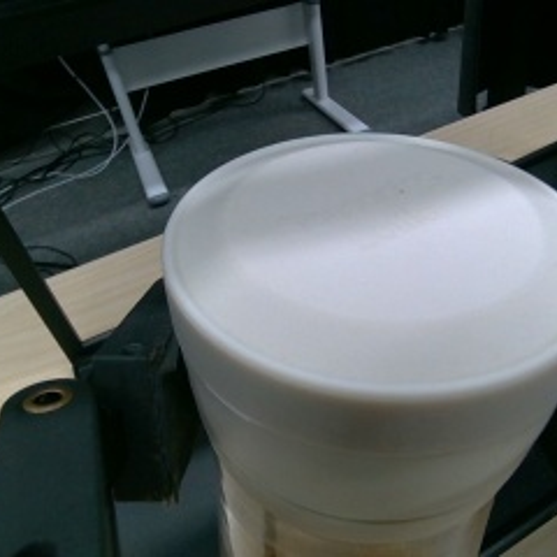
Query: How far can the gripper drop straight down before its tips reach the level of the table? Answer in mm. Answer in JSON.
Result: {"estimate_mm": 136}
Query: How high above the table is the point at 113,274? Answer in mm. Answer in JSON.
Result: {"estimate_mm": 0}
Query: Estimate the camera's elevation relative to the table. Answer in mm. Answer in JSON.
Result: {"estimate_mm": 218}
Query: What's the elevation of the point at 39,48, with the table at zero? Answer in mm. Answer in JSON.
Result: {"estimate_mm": 170}
